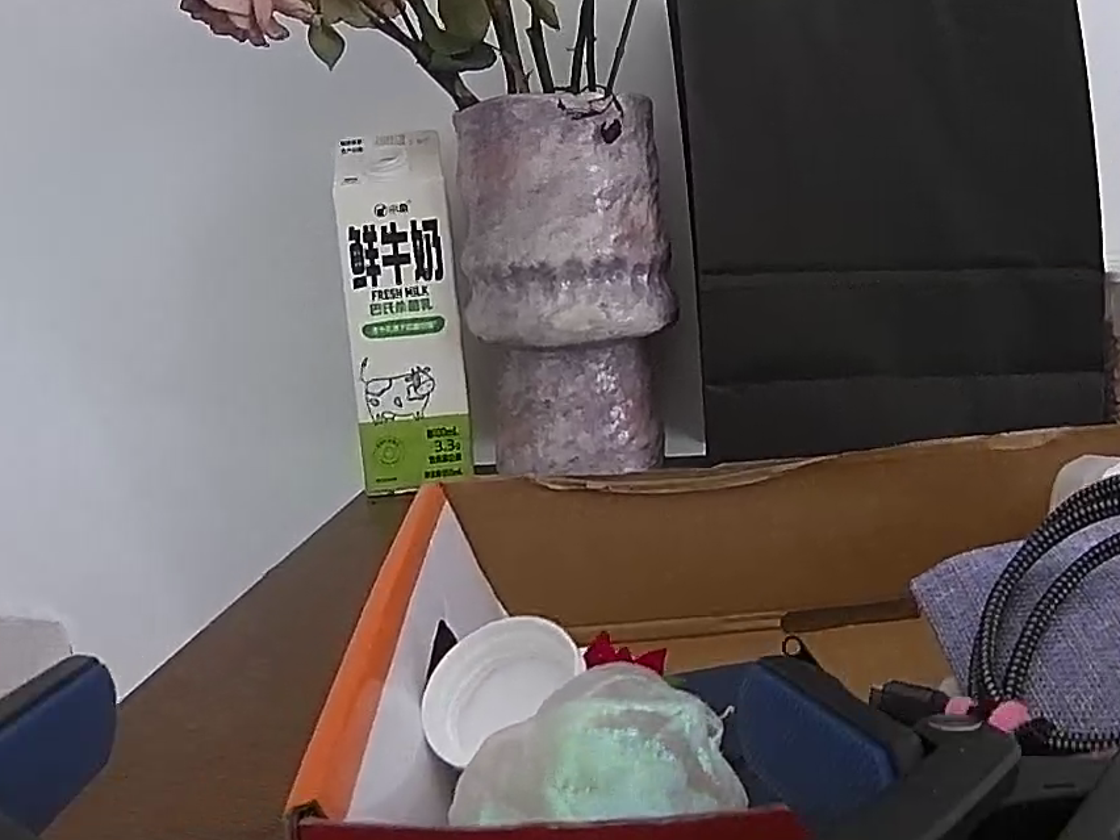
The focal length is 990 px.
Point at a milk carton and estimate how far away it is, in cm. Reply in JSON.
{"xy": [389, 221], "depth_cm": 61.0}
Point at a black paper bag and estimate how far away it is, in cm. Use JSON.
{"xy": [886, 109], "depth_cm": 50.9}
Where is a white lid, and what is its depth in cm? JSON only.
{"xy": [506, 667], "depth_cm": 23.4}
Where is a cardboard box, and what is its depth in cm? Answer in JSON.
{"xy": [697, 565], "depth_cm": 36.9}
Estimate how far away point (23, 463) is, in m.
0.85
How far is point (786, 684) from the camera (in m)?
0.12
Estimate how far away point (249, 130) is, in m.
0.72
